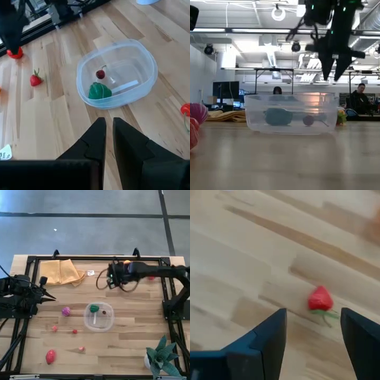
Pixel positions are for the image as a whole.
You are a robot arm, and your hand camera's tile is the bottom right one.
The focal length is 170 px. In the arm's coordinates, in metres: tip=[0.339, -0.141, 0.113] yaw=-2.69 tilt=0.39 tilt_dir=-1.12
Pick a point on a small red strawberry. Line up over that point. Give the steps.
Small red strawberry: at (320, 300)
Going straight down, the gripper lands at: (307, 303)
Error right in the image ≈ 0.016 m
Error up in the image ≈ 0.004 m
Image right, in the arm's axes = (cos(yaw), sin(yaw)) = (cos(-2.69), sin(-2.69)) = (-0.900, -0.436)
Image up, in the arm's axes = (-sin(yaw), cos(yaw)) = (0.436, -0.900)
Move = error right * image right + error up * image up = 0.016 * (-0.900, -0.436) + 0.004 * (0.436, -0.900) = (-0.013, -0.011) m
Target = tip + move = (0.339, -0.141) + (-0.013, -0.011) = (0.326, -0.152) m
Distance to move = sqrt((-0.013)^2 + (-0.011)^2) = 0.017 m
Lined up before moving (within 0.02 m)? 0.017 < 0.02, so yes
